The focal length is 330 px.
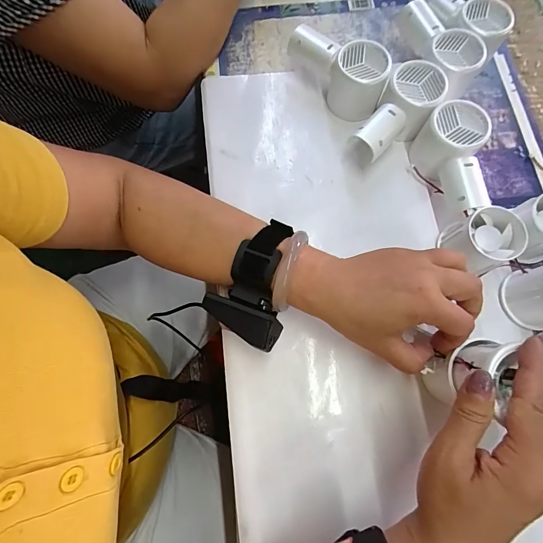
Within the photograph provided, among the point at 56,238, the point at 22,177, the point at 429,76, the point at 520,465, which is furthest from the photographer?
the point at 429,76

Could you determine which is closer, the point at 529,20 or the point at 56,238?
the point at 56,238

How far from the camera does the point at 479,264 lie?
0.295m

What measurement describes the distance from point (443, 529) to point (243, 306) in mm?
193

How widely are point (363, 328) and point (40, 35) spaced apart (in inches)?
15.39

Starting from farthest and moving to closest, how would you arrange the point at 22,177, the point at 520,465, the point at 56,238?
the point at 56,238 → the point at 22,177 → the point at 520,465

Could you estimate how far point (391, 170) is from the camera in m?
0.355

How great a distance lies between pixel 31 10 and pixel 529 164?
51.1 cm

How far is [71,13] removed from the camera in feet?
0.990

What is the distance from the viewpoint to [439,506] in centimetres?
19.7

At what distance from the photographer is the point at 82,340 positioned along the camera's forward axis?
0.224 metres

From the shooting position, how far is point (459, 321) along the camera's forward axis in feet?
0.763

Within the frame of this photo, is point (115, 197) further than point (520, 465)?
Yes

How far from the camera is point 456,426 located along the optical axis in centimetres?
20.5

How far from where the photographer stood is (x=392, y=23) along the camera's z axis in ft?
1.378

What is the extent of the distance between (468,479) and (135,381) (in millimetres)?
293

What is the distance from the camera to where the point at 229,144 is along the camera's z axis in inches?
14.46

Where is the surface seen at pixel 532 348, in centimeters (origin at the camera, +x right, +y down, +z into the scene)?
(16.5, 4.9, 20.7)

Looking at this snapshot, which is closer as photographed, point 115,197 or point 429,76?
point 115,197

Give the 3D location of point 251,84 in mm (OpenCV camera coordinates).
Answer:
(-24, -222, 389)

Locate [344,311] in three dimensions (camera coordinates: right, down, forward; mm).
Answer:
(54, 29, 242)

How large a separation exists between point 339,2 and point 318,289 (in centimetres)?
40.8

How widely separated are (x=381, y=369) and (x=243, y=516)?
169 millimetres
